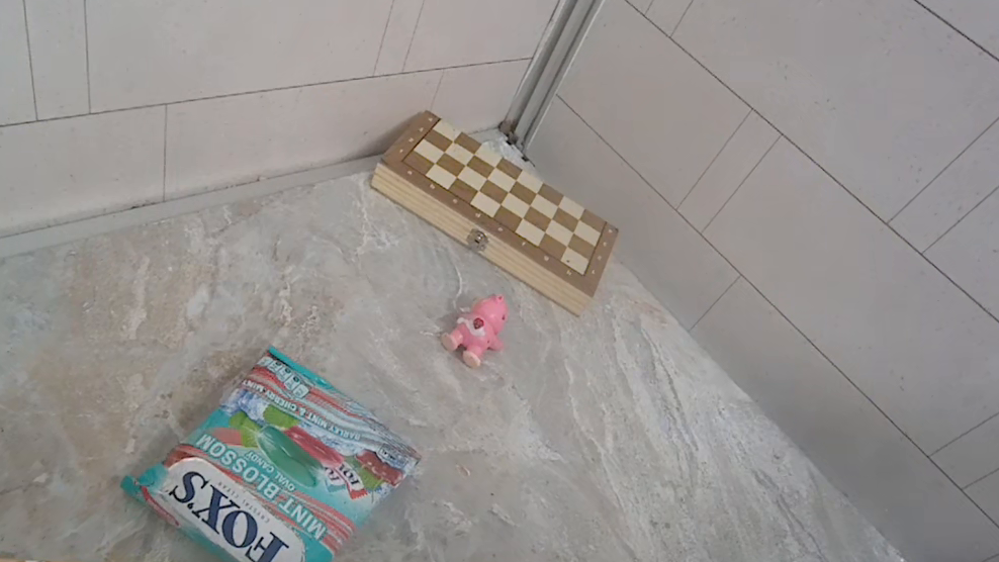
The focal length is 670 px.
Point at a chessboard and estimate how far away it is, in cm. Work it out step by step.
Pixel: (449, 176)
Edges: (393, 141), (602, 273)
Size in the image = √((602 − 393)² + (273 − 141)²) = 247 px
Physical size ≈ 24.4 cm
Distance from the camera = focal length × physical size ÷ size in the image = 670 × 24.4 ÷ 247 = 66.2 cm
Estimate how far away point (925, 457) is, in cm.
65.4
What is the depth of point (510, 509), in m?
0.512
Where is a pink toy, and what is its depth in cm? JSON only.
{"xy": [475, 336], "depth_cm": 57.9}
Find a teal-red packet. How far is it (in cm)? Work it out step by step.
Pixel: (293, 462)
Edges: (207, 544), (341, 392)
Size in the image = √((341 − 207)² + (544 − 392)²) = 203 px
Physical size ≈ 14.1 cm
Distance from the camera = focal length × physical size ÷ size in the image = 670 × 14.1 ÷ 203 = 46.5 cm
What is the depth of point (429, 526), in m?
0.482
